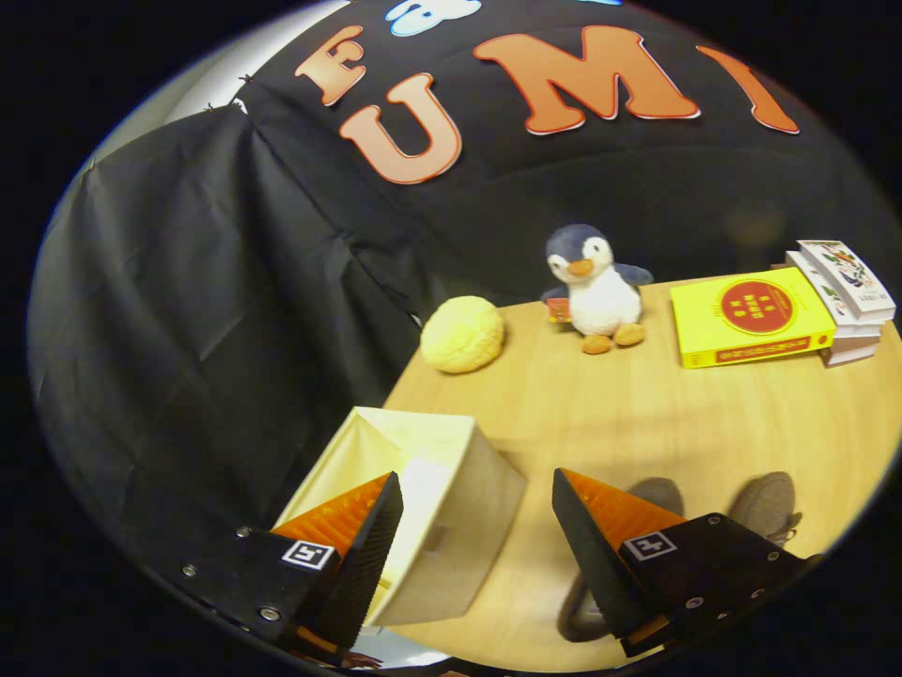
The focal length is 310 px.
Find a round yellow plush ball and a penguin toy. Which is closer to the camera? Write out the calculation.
Round yellow plush ball: at (462, 334), depth ≈ 53.3 cm
Penguin toy: at (599, 291), depth ≈ 44.3 cm
Comparison: 44.3 < 53.3
Closer to the camera: penguin toy
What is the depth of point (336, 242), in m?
0.799
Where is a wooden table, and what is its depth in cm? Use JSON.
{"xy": [616, 414], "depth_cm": 38.7}
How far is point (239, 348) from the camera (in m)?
0.638
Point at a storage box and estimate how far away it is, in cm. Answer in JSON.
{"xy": [437, 508], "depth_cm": 21.2}
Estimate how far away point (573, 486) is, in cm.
11.7
